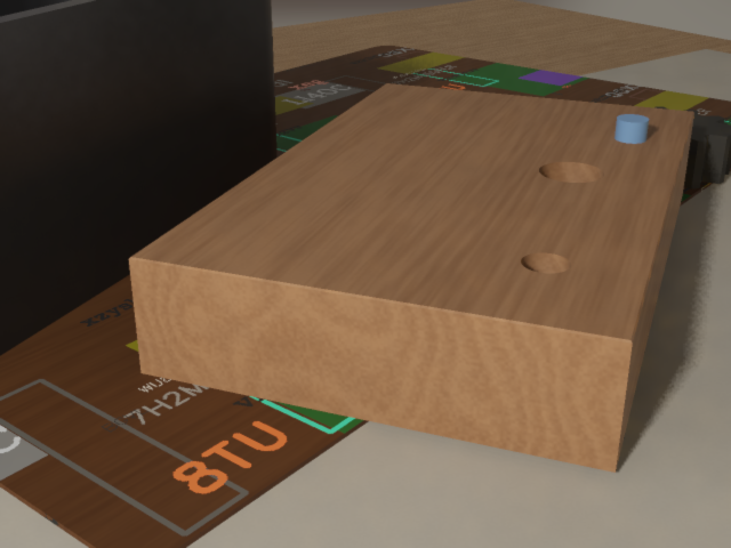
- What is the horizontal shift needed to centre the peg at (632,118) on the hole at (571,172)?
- 5.0 centimeters
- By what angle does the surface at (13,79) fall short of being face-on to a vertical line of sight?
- 90 degrees
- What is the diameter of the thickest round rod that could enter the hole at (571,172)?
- 2.3 centimeters
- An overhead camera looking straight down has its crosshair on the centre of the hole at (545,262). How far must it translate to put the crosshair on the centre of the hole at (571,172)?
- 8.1 centimeters
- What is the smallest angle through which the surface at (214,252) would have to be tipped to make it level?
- 0 degrees
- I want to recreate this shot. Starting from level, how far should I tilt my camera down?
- 25 degrees
